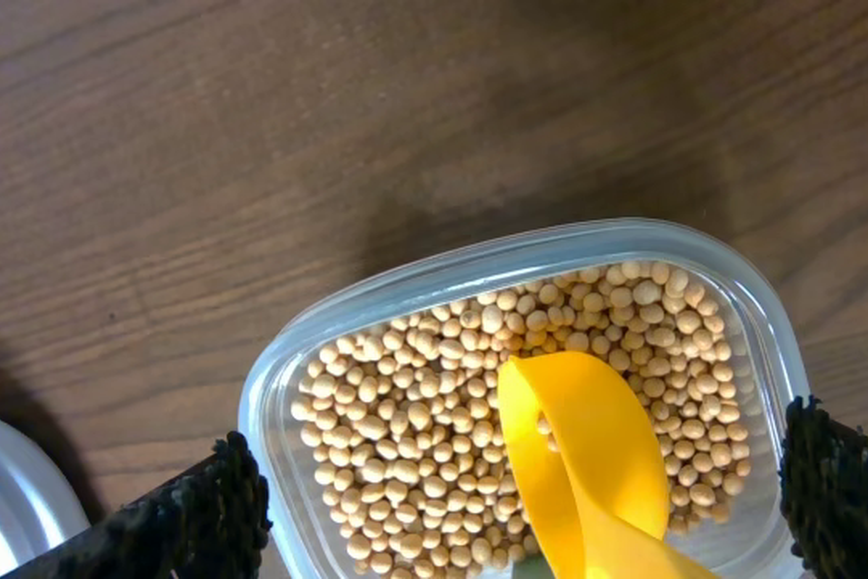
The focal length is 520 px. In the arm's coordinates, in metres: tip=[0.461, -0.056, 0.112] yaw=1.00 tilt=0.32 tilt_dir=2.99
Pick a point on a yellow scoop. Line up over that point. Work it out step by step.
Yellow scoop: pixel (603, 449)
Going straight down, the gripper lands at: (530, 383)
Offset right in the picture ≈ 0.021 m
Offset up in the picture ≈ -0.012 m
Picture right, in the arm's axes = (cos(yaw), sin(yaw)) = (cos(1.00), sin(1.00)) = (0.540, 0.841)
Picture up, in the arm's axes = (-sin(yaw), cos(yaw)) = (-0.841, 0.540)
Move = offset right × picture right + offset up × picture up = 0.021 × (0.540, 0.841) + (-0.012) × (-0.841, 0.540) = (0.021, 0.011) m
Goal = tip + move = (0.461, -0.056) + (0.021, 0.011) = (0.482, -0.045) m
Length of the move = √(0.021² + 0.011²) = 0.024 m
Lined up already (within 0.02 m)? 0.024 ≥ 0.02, so no
